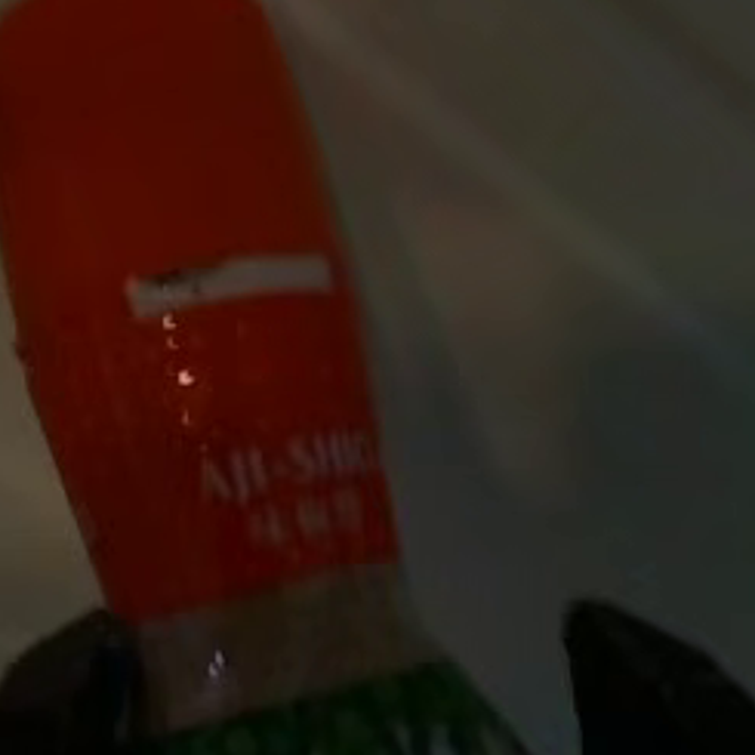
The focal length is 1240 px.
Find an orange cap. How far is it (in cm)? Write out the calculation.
Pixel: (183, 297)
Opposite edges: (17, 317), (341, 242)
Apparent size = √((341 - 17)² + (317 - 242)²) = 333 px
Physical size ≈ 2.8 cm
Distance = focal length · physical size / apparent size = 1240 · 2.8 / 333 = 10.4 cm
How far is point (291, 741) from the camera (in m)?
0.085
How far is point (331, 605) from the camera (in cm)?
9.2
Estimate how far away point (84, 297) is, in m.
0.098
